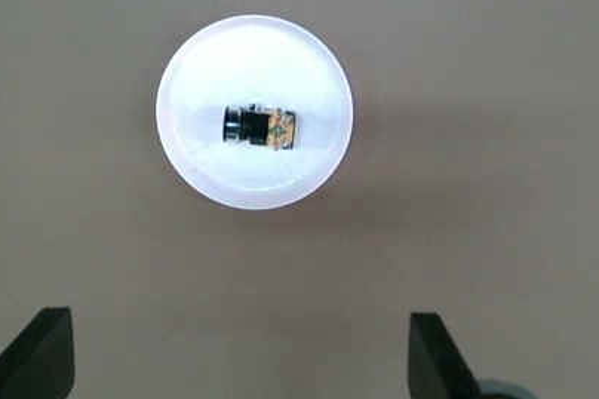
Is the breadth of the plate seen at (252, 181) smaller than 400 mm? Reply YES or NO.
YES
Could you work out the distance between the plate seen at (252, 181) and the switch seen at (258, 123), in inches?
I'd say 2.7 in.
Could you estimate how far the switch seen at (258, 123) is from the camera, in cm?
52.6 cm, roughly.
